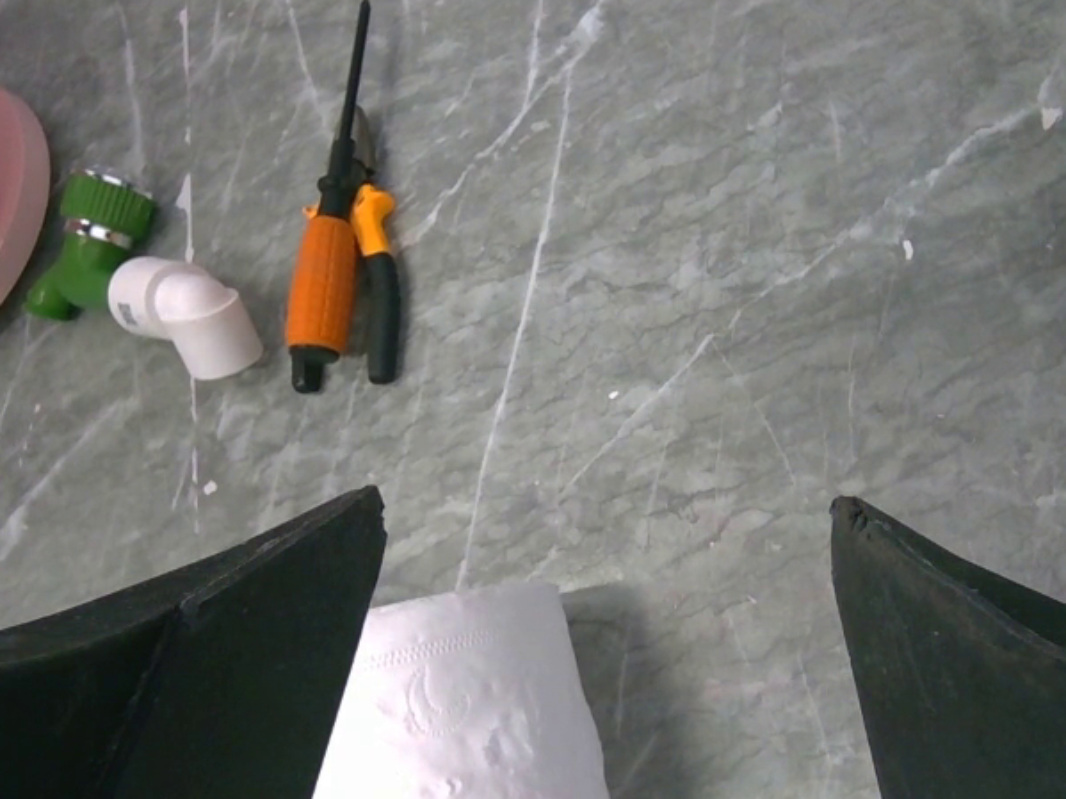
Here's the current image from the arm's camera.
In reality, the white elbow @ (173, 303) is 3cm wide.
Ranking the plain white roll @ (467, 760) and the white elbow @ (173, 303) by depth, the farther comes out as the white elbow.
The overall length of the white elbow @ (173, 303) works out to 7cm.
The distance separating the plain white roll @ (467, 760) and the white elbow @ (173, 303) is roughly 25cm.
